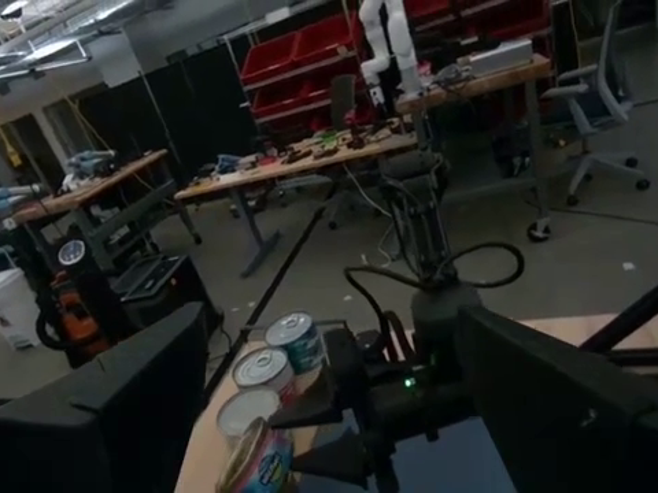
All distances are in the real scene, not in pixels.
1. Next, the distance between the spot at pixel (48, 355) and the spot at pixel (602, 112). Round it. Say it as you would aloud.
Four hundred fourteen centimetres.
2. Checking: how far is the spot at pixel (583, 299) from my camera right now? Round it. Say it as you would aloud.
Two hundred twenty centimetres.
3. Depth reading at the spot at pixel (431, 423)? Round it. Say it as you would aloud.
Forty-one centimetres.
